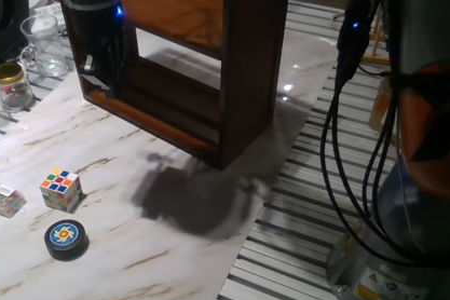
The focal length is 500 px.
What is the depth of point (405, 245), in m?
0.666
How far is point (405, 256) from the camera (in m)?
0.672
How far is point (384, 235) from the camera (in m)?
0.683
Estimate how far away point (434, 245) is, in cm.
65.3
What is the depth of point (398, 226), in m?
0.670
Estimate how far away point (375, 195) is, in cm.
70.7
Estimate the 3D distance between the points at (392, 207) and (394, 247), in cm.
5.4
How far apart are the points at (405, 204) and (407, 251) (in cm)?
6.4
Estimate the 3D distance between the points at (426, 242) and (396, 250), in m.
0.040
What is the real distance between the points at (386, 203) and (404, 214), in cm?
2.8
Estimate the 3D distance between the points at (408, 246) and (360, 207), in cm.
9.5
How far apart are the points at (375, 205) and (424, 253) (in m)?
0.090
